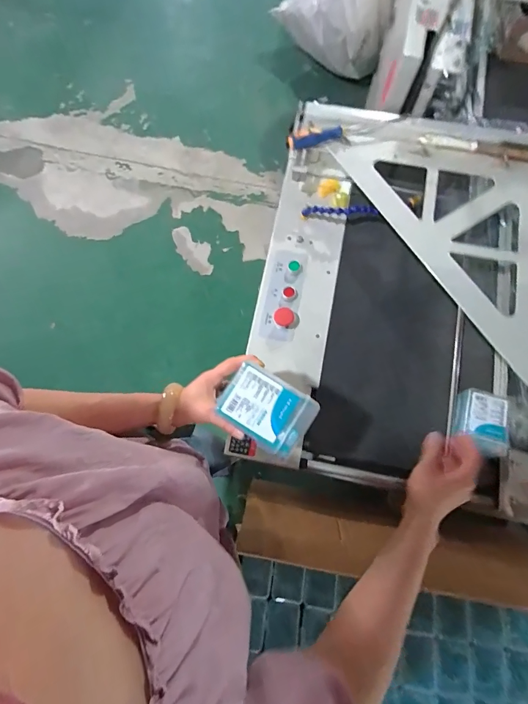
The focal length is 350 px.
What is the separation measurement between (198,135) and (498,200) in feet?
4.860

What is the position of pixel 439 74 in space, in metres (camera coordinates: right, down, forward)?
(0.391, -0.617, 0.819)

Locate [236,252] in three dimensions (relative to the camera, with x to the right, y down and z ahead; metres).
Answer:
(-0.118, -0.429, 1.566)

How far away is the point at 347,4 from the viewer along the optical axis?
156.5 cm

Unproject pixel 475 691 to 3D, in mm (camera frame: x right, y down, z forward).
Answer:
(329, 527, 529)

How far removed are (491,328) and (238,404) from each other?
0.524 metres

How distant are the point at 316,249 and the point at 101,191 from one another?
1327 millimetres

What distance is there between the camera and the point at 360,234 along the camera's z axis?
0.765 metres

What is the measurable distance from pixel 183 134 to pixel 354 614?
2.020 meters

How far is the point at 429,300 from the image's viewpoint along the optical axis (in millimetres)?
700

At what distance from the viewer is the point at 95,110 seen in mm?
1816

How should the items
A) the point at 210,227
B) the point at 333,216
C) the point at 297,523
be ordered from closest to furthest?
the point at 297,523 < the point at 333,216 < the point at 210,227

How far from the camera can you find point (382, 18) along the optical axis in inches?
57.30

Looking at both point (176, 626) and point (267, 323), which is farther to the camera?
point (267, 323)

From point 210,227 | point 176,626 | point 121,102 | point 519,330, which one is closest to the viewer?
point 176,626

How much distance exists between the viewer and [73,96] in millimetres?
1829

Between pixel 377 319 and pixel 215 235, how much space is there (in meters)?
1.080

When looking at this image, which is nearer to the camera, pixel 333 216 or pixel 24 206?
pixel 333 216

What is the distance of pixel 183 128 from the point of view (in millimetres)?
1810

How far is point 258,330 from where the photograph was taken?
0.709 m

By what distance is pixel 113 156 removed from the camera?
5.649 ft

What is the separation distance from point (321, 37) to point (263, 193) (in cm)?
89.1

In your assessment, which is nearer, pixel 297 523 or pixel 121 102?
pixel 297 523
